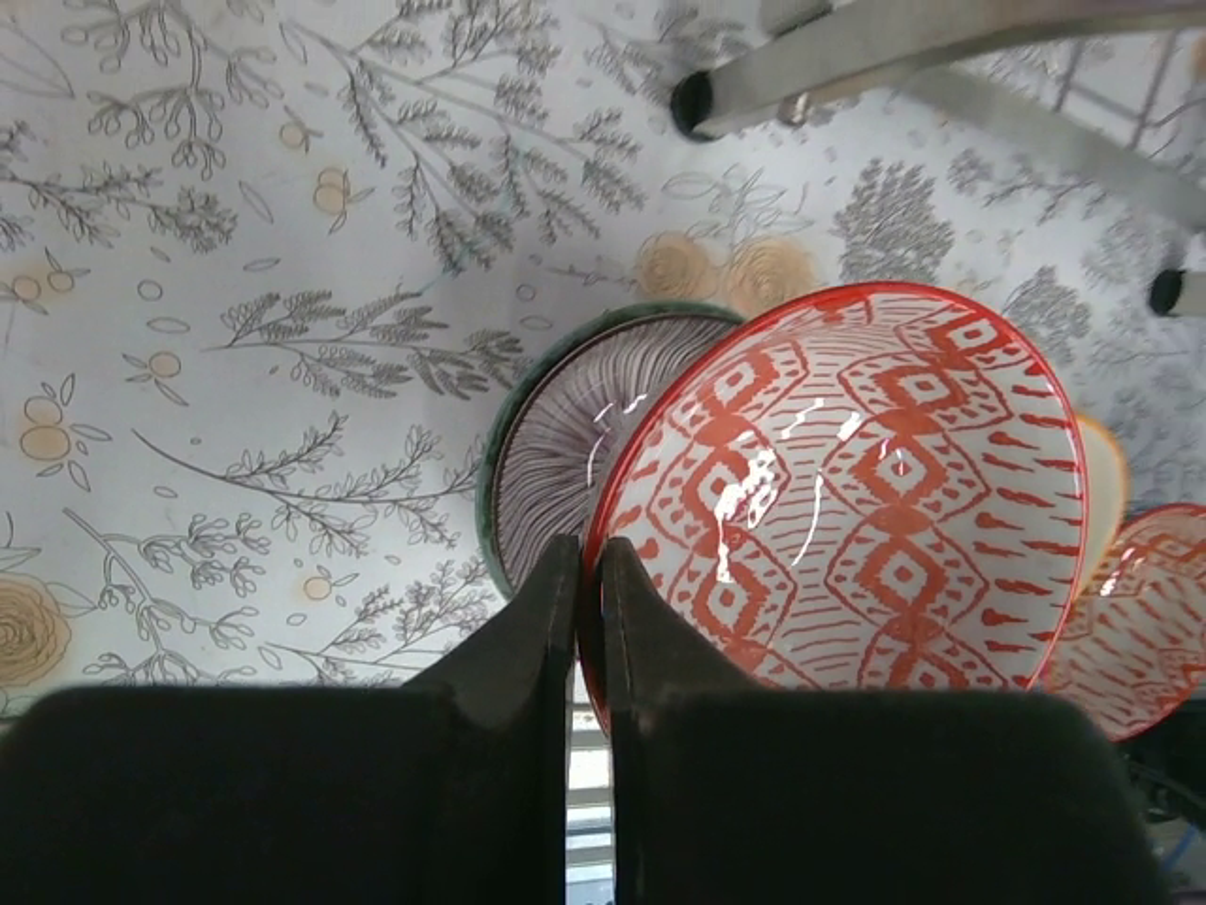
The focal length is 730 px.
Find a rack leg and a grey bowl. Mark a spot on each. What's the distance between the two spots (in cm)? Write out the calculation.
Rack leg: pixel (698, 104), depth ≈ 25.4 cm
Grey bowl: pixel (566, 444), depth ≈ 21.8 cm
Offset in the image plane ≈ 12.7 cm
Depth offset = 25.4 − 21.8 = 3.6 cm
Straight-line distance = √(offset in the image plane² + depth offset²) = √(12.7² + 3.6²) = 13.2 cm
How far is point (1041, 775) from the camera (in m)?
0.03
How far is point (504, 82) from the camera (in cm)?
23.7
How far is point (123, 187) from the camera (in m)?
0.21
